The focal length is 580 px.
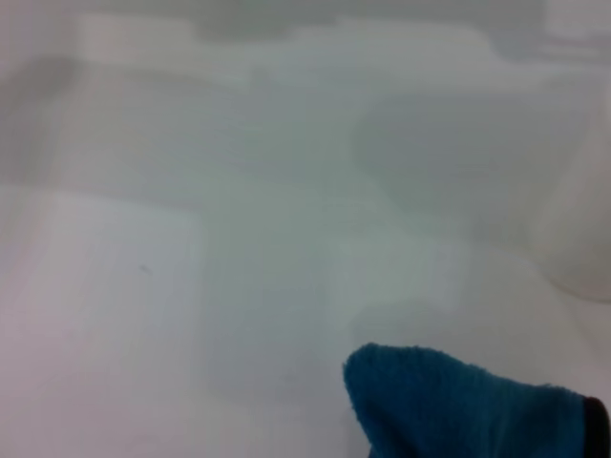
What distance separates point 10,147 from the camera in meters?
0.24

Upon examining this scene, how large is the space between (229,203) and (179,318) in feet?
0.17

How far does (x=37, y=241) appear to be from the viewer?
0.22 m

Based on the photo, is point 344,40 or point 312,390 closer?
point 312,390

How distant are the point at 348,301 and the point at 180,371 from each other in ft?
0.22

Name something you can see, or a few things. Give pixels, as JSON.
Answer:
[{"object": "rag", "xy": [450, 405]}]

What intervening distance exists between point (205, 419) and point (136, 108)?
13.5cm

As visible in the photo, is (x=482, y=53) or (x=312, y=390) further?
(x=482, y=53)

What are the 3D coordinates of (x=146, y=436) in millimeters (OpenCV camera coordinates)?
(-55, 68, 192)

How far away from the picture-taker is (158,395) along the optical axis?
0.20 metres

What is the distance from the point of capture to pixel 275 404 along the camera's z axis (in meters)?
0.20

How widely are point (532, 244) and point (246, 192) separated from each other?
12.0 cm

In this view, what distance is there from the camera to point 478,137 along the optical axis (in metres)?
0.26

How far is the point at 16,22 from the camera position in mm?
266

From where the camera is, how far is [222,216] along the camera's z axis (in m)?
0.23

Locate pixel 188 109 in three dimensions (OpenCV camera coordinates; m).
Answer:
(-0.054, -0.053, 0.255)

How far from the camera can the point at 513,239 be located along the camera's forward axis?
241 millimetres
